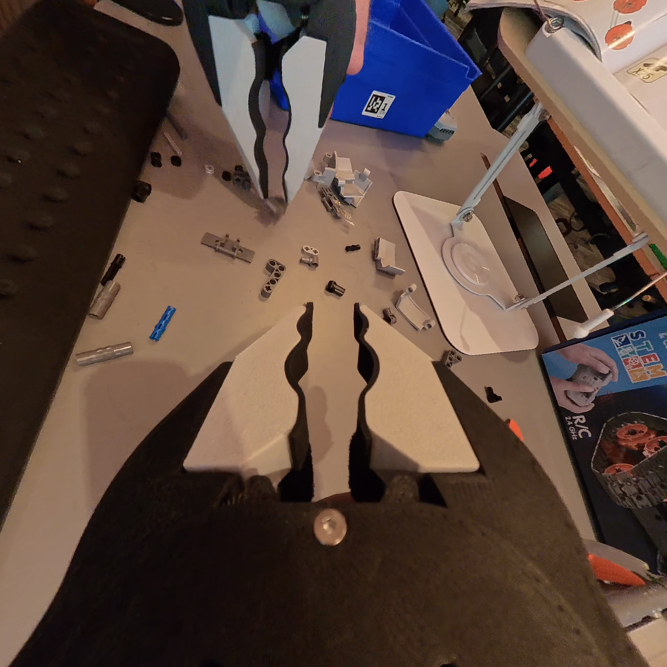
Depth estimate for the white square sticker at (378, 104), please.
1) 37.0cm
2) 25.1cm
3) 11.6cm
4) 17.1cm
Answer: 1
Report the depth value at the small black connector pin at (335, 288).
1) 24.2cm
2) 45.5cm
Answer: 1
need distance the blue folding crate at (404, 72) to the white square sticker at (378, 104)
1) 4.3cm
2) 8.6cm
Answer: 1
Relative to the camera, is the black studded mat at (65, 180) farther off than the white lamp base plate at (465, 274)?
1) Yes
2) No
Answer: 2
